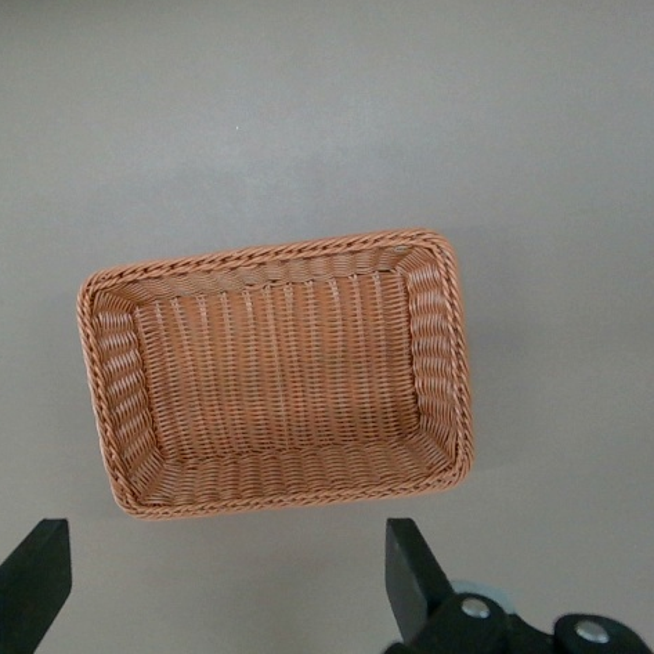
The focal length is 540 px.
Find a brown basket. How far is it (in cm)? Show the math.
Pixel: (291, 374)
Edges: (92, 399), (464, 355)
Apparent size = √((464 - 92)² + (399 - 355)²) = 375 px
Physical size ≈ 34.1 cm
Depth = focal length · physical size / apparent size = 540 · 34.1 / 375 = 49.1 cm
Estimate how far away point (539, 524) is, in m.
0.56
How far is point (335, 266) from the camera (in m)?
0.51
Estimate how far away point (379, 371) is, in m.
0.54
